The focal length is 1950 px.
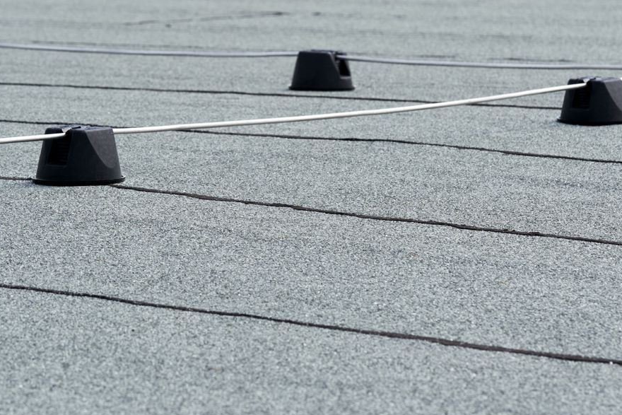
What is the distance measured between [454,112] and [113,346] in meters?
2.92

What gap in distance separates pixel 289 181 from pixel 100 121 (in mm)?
1239

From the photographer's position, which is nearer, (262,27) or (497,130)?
(497,130)

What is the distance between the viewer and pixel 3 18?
948cm

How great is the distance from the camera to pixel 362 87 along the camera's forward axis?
22.5ft

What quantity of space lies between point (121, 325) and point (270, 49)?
4.68 m

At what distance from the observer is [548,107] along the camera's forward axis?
246 inches

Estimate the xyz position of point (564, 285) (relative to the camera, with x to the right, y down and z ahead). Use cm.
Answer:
(50, 15, 385)

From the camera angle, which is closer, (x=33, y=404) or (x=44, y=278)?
(x=33, y=404)

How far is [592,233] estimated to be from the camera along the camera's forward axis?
171 inches

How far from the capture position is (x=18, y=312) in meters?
3.63

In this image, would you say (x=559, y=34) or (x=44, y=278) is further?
(x=559, y=34)

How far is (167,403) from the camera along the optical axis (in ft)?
10.1

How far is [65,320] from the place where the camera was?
3.56 meters

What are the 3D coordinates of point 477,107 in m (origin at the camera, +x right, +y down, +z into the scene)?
(0.54, -0.32, 6.27)

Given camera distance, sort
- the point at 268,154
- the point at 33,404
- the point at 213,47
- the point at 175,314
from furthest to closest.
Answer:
the point at 213,47, the point at 268,154, the point at 175,314, the point at 33,404

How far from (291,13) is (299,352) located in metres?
6.53

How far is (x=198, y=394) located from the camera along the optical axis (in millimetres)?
3128

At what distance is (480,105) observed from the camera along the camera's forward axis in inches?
248

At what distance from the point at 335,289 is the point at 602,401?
0.84 metres

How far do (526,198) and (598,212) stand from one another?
0.22 meters

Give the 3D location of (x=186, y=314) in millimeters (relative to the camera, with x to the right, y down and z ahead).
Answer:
(-231, 198, 3622)

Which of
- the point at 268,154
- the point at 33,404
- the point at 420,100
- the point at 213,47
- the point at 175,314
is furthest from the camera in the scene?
the point at 213,47
